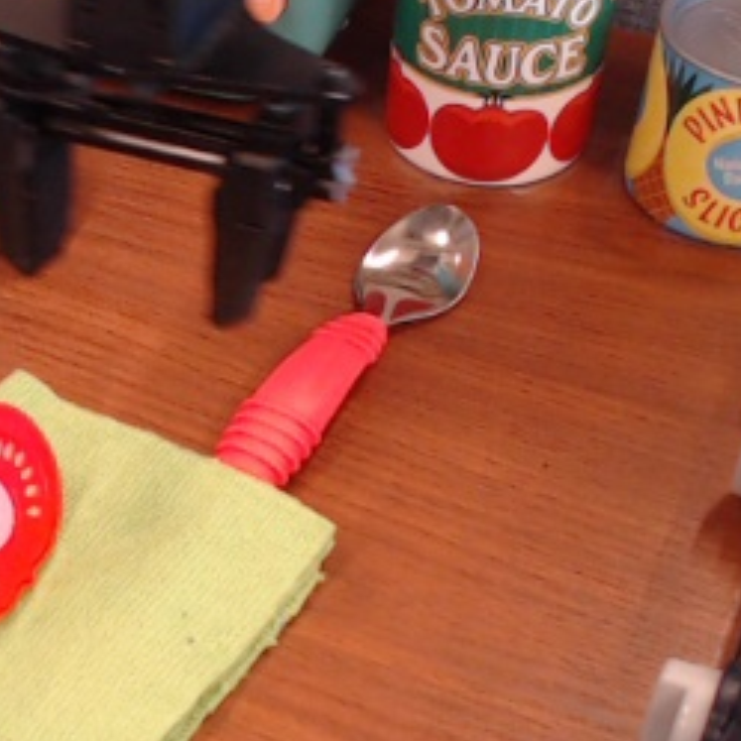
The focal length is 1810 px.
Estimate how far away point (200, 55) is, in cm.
40.9
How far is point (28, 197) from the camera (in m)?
0.446
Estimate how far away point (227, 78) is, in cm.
40.0
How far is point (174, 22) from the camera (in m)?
0.395
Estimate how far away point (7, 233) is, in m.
0.451
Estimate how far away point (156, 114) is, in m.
0.424
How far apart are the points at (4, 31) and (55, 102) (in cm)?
2.1
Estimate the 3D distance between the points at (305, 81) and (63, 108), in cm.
6.2
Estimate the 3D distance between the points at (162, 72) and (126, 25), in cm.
1.3
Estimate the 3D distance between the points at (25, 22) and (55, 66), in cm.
2.2
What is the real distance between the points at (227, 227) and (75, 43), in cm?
5.4
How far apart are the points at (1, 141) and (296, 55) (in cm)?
7.4
